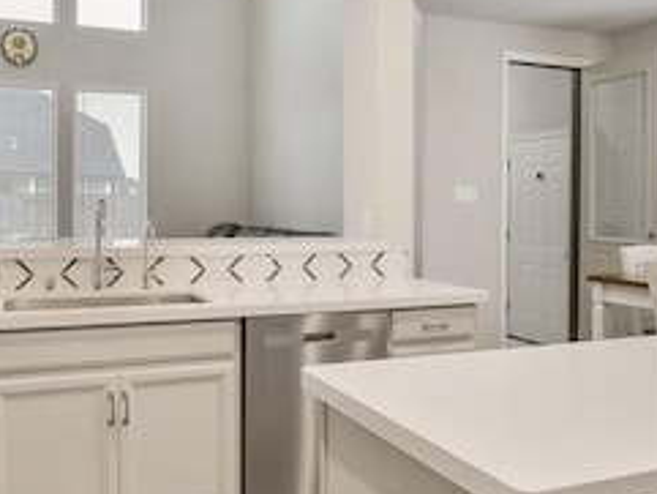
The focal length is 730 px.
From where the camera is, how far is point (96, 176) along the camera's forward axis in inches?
284

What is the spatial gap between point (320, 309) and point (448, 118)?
2.92m

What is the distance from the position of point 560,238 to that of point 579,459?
17.3 feet

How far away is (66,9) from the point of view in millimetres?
7086

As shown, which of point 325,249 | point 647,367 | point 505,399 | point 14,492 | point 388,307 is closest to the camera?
point 505,399

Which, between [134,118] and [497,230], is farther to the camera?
[134,118]

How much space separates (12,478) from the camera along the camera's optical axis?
7.36ft

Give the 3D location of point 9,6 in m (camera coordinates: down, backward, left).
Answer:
(-2.42, -6.86, 3.23)

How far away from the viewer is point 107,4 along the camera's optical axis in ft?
24.0

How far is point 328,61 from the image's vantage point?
6077 millimetres

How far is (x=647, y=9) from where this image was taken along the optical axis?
16.9 feet

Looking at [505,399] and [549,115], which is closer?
[505,399]

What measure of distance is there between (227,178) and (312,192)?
1.68m

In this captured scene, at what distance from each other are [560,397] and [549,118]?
19.4 ft

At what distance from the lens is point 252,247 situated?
127 inches

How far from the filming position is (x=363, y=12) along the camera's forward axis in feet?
11.3

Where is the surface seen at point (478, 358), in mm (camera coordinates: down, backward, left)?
(220, -1539, -293)

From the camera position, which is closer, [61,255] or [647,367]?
[647,367]

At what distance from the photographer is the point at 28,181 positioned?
6.92 metres

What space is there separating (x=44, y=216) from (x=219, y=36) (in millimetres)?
2691

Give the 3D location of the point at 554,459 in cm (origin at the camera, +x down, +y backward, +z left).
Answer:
(26, -96, -27)

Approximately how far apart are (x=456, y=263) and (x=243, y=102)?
11.9ft

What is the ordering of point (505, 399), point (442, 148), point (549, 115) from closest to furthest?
1. point (505, 399)
2. point (442, 148)
3. point (549, 115)
